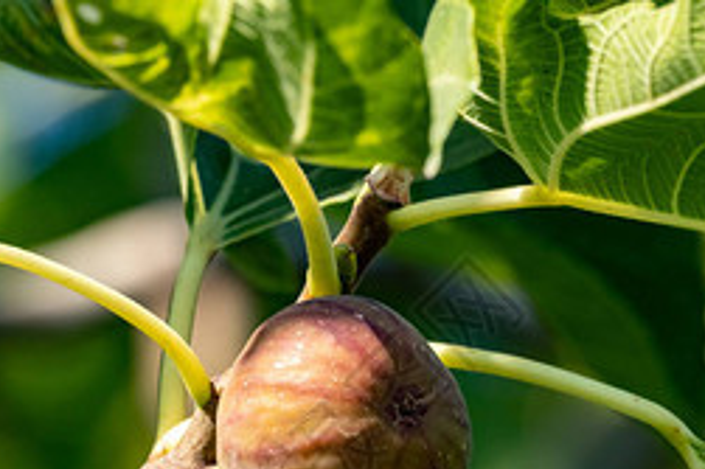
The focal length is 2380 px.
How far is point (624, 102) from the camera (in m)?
0.400
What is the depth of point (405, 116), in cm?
35.5
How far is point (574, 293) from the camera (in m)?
0.628
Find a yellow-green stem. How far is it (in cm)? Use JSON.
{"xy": [96, 296], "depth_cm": 41.4}
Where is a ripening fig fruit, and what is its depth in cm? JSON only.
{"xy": [341, 431], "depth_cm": 40.0}
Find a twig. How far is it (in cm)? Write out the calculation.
Location: (372, 217)
Edge pixels: (344, 285), (394, 167)
Span in the image = √((394 - 344)² + (285 - 167)²) = 128 px
Physical span ≈ 2.3 cm
Depth = focal length × physical span / span in the image = 2380 × 2.3 / 128 = 42.8 cm
